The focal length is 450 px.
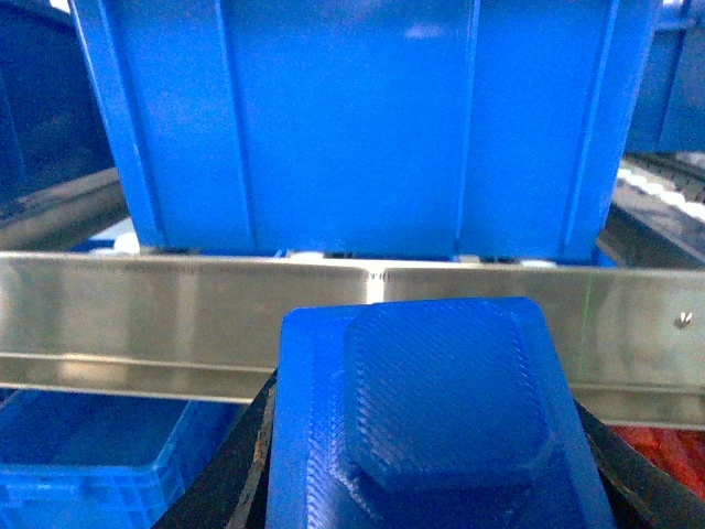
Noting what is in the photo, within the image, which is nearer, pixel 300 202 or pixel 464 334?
pixel 464 334

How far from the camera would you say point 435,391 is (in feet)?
0.211

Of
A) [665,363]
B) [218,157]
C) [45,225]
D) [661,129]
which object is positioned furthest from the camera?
[661,129]

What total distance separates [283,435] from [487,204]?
239mm

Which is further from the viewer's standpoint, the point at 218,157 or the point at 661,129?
the point at 661,129

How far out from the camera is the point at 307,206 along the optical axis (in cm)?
28.8

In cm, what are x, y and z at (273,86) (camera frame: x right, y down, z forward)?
(-5.0, -10.9, 25.5)

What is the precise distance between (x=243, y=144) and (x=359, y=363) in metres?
0.238

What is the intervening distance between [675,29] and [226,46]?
627 millimetres

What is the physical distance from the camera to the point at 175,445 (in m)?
0.634

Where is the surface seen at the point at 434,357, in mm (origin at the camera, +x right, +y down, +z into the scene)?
(11, 12, 67)

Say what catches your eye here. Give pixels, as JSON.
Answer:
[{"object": "steel rail", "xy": [132, 314]}]

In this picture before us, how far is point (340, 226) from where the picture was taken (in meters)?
0.292

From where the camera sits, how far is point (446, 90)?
24.5 cm

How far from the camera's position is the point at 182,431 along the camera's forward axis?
65.8cm

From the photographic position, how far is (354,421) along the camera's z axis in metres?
0.062

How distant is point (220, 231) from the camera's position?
30.3 centimetres

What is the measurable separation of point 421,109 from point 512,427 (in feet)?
0.725
